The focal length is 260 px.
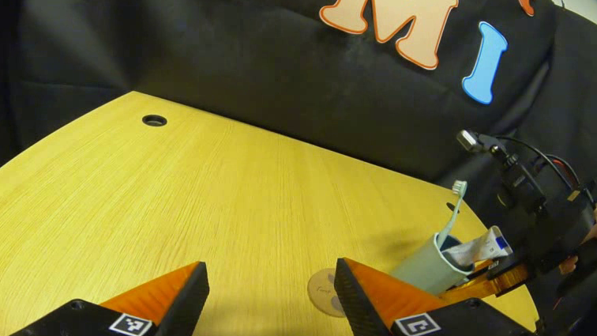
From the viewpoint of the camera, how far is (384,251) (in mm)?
382

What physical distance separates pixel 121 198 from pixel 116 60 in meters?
0.441

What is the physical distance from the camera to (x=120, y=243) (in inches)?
8.27

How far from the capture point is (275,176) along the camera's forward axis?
1.487 feet

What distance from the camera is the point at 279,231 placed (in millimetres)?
337

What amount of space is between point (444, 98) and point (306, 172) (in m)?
0.453

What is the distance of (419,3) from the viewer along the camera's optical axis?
42.0cm

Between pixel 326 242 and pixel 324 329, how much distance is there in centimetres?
15.1

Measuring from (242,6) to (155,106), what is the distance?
323 mm

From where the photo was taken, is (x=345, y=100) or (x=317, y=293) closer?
(x=317, y=293)

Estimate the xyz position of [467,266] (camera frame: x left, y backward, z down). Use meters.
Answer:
(-0.212, -0.239, 0.139)

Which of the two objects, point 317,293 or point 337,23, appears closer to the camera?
point 317,293

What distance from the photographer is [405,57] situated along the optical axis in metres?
0.513

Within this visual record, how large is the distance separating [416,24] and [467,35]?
0.174 m

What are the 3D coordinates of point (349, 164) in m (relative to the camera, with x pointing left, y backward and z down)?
(-0.131, -0.641, -0.009)

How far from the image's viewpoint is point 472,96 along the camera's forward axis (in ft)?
1.919

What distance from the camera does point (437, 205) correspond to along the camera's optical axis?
0.638 metres

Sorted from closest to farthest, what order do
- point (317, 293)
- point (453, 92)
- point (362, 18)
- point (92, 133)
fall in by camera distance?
point (317, 293) → point (92, 133) → point (362, 18) → point (453, 92)

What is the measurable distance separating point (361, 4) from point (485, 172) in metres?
0.764

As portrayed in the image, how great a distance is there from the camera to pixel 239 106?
22.47 inches

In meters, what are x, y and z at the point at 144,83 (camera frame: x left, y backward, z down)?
(0.369, -0.499, -0.232)

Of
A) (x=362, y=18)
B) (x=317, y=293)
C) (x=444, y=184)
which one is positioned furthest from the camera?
(x=444, y=184)
